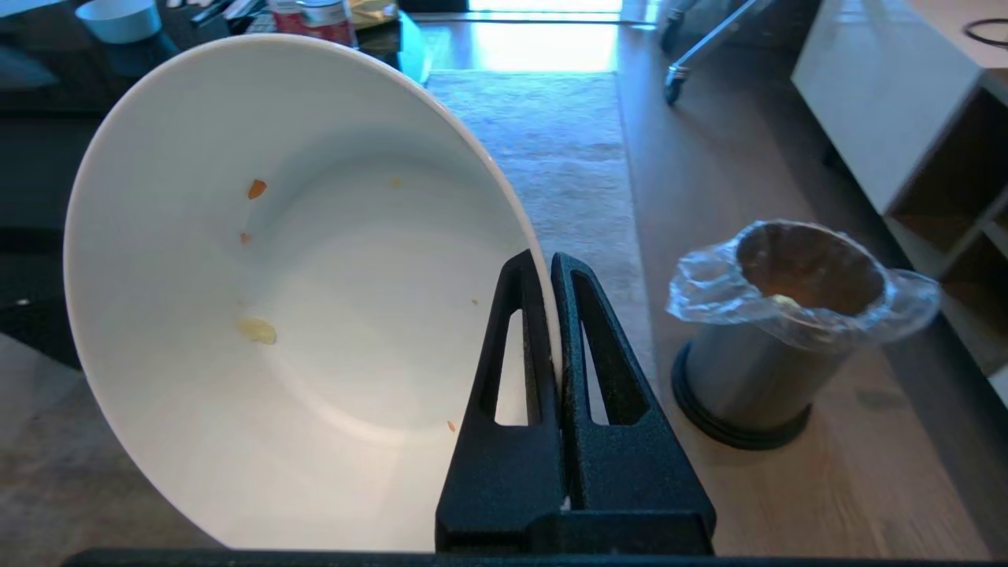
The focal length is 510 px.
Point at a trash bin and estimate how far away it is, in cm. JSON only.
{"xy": [754, 298], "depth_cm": 65.5}
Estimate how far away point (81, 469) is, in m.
0.81
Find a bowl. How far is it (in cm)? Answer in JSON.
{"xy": [127, 26], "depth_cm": 86.4}
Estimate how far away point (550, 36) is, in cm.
187.0
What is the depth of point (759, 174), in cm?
129.4
